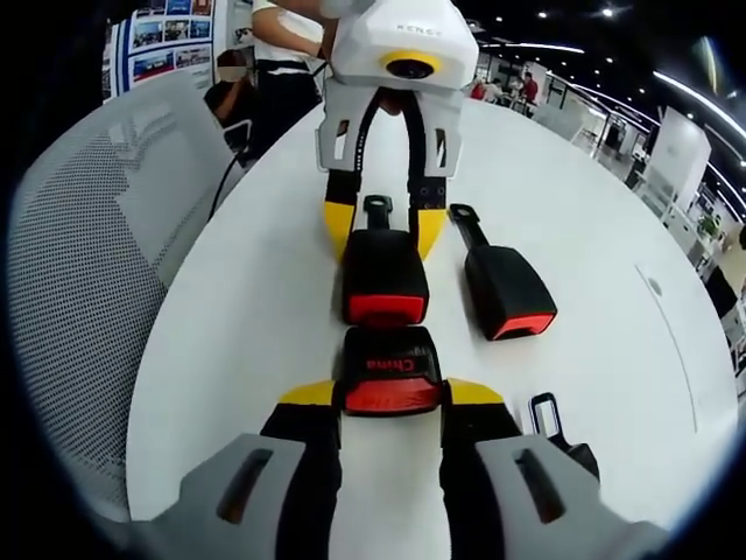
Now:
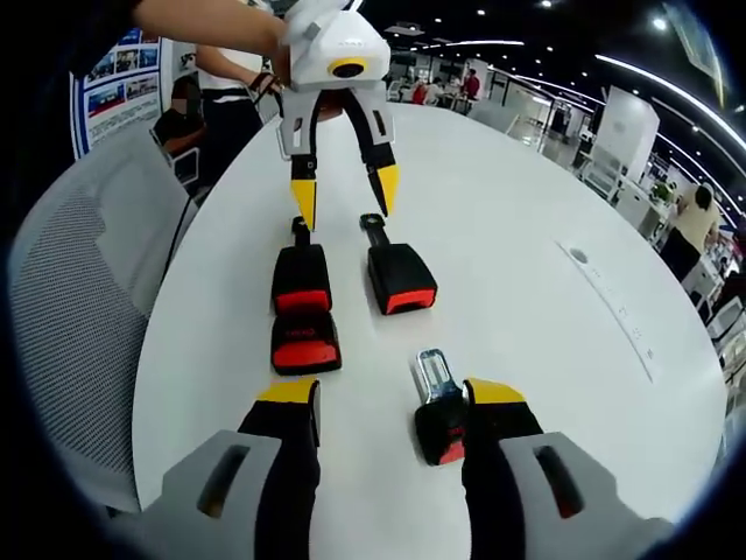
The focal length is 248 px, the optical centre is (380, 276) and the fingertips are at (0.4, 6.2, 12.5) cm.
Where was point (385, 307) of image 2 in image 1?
[493, 330]
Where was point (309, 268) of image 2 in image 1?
[398, 265]
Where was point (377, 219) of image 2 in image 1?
[469, 212]
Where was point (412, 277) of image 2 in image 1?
[529, 295]
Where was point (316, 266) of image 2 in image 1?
[408, 262]
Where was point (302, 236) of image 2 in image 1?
[377, 217]
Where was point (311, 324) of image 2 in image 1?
[408, 354]
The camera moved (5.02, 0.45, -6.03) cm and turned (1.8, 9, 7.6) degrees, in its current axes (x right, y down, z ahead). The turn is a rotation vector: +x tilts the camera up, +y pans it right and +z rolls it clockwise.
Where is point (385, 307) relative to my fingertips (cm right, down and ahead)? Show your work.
Match in image 1: (493, 330)
Lens distortion: too large to triangulate
Estimated depth ≈ 21.2 cm
Right of the camera = (x - centre x) × depth / focal length = (385 - 380) × 21.2 / 248 = 0.4 cm
Down from the camera = (y - centre y) × depth / focal length = (307 - 276) × 21.2 / 248 = 2.6 cm
From the fingertips = (right, down, depth) - fingertips = (0.4, 2.6, 21.2) - (0.4, 6.2, 12.5) = (0.0, -3.6, 8.7) cm
If I closed now, would that point be between the fingertips? no
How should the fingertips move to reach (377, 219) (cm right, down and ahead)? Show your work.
Match in image 1: (469, 212)
Lens distortion: too large to triangulate
Estimated depth ≈ 31.8 cm
Right of the camera ≈ -0.5 cm
Down from the camera ≈ -7.5 cm
From the fingertips = (right, down, depth) - fingertips = (-0.5, -7.5, 31.8) - (0.4, 6.2, 12.5) = (-0.9, -13.7, 19.3) cm
If I closed now, would that point be between the fingertips? no
